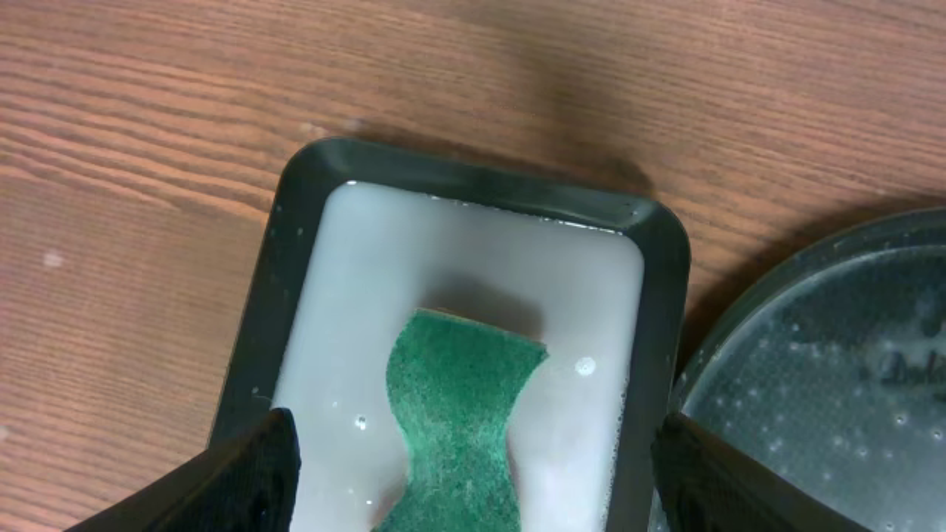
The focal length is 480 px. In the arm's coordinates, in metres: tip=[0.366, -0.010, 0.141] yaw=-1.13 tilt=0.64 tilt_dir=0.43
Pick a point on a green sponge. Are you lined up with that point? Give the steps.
Green sponge: pixel (460, 414)
Going straight down, the gripper lands at: (472, 392)
Gap right in the image ≈ -0.005 m
Gap up in the image ≈ -0.009 m
Image right, in the arm's axes = (cos(yaw), sin(yaw)) = (cos(-1.13), sin(-1.13)) = (0.427, -0.904)
Image up, in the arm's axes = (-sin(yaw), cos(yaw)) = (0.904, 0.427)
Move = gap right · image right + gap up · image up = -0.005 · (0.427, -0.904) + (-0.009) · (0.904, 0.427) = (-0.010, 0.001) m
New position = tip + move = (0.366, -0.010) + (-0.010, 0.001) = (0.356, -0.009) m
Distance to move = √((-0.010)² + 0.001²) = 0.010 m
Lined up (within 0.02 m)? 0.010 < 0.02, so yes
